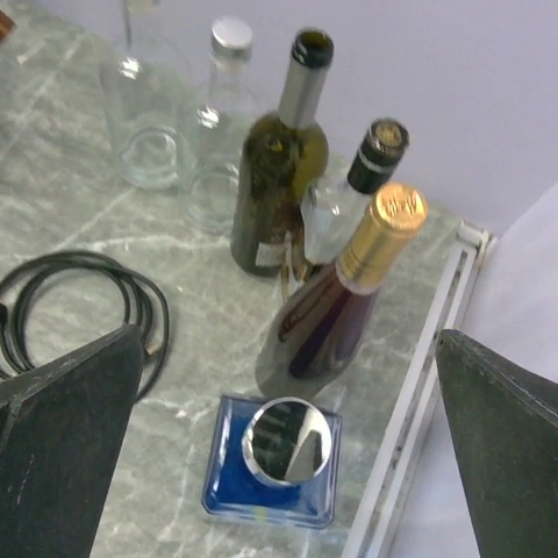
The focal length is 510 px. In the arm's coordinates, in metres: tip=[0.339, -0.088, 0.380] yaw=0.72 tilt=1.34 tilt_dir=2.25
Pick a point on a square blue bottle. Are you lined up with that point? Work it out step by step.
Square blue bottle: pixel (270, 465)
Spot straight below the gripper: (222, 469)
Offset right in the image ≈ 0.007 m
Offset up in the image ≈ -0.026 m
Image right, in the arm's axes = (cos(yaw), sin(yaw)) = (cos(0.72), sin(0.72)) = (0.752, 0.659)
Image up, in the arm's axes = (-sin(yaw), cos(yaw)) = (-0.659, 0.752)
Move = offset right · image right + offset up · image up = 0.007 · (0.752, 0.659) + (-0.026) · (-0.659, 0.752) = (0.022, -0.015) m
Goal = tip + move = (0.339, -0.088) + (0.022, -0.015) = (0.361, -0.103) m
Distance to move = √(0.022² + (-0.015)²) = 0.027 m
Lined up (within 0.02 m)? 0.027 ≥ 0.02, so no
